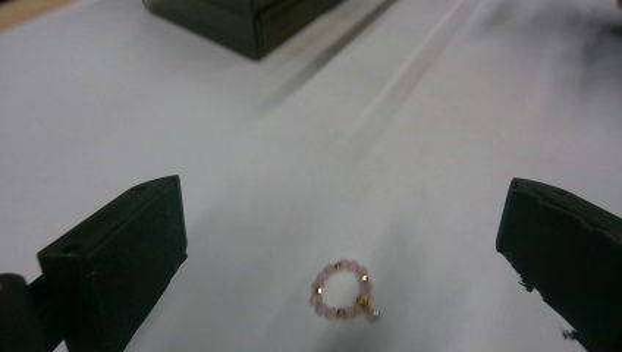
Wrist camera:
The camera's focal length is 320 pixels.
the spot at pixel x=211, y=292 observed depth = 14.5 cm
the white table at x=222, y=147 observed depth = 19.6 cm
the spot at pixel x=474, y=140 observed depth = 20.7 cm
the spot at pixel x=191, y=82 observed depth = 23.1 cm
